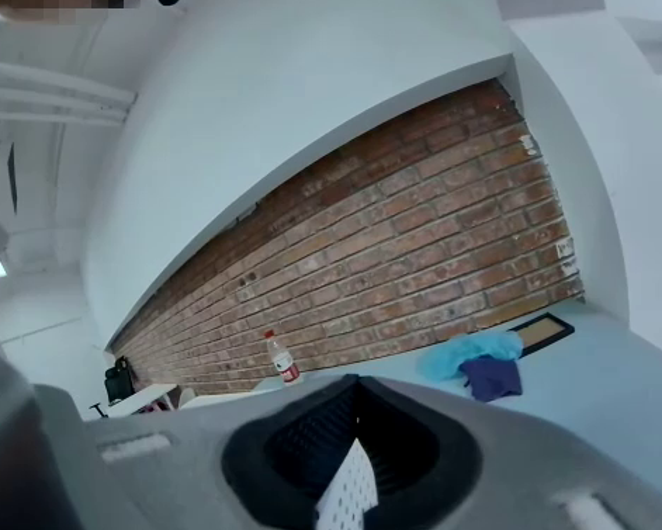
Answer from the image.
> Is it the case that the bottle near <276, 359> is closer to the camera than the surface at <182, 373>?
Yes.
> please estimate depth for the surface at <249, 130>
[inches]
Around 24 inches.
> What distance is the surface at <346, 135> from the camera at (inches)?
Around 21 inches.
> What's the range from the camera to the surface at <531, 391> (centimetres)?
Around 24 centimetres.
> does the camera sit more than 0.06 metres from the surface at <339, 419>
Yes.
